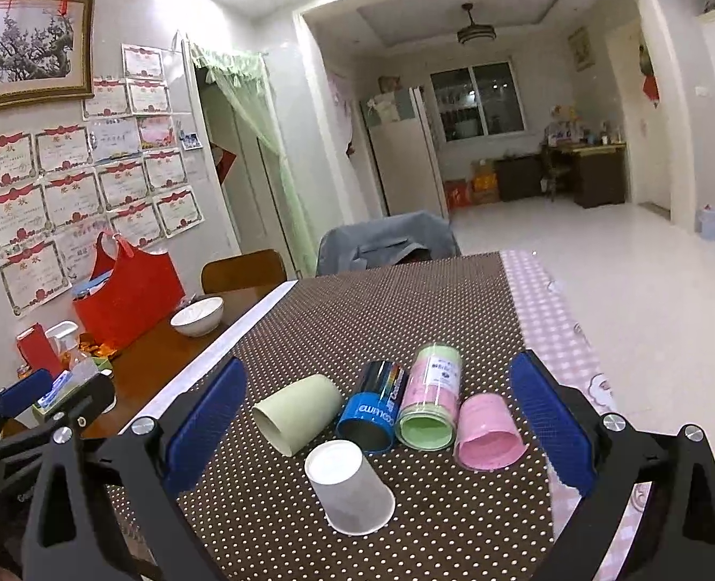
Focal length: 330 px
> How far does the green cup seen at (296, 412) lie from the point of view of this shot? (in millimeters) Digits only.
374
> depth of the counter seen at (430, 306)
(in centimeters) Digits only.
66.0
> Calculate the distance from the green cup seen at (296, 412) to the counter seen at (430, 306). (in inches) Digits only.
14.9
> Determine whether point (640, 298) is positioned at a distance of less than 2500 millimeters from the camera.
yep
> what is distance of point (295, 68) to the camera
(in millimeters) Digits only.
2186
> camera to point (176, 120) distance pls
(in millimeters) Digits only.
1372
